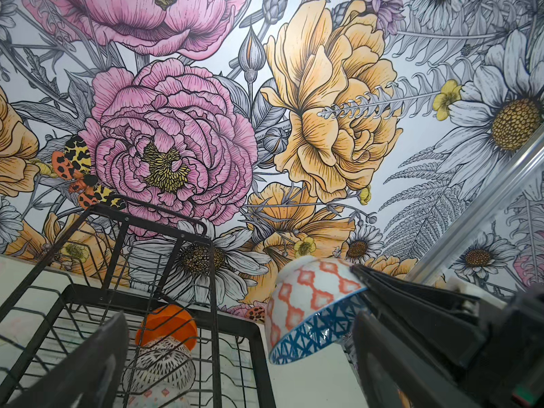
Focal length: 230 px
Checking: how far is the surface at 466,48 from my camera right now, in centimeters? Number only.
47.5
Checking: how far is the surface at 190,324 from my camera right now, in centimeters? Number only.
41.9
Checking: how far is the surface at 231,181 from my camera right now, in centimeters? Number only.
48.0
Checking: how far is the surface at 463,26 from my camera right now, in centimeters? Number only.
45.7
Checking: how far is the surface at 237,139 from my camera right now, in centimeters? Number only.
44.7
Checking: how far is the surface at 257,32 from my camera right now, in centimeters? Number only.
38.2
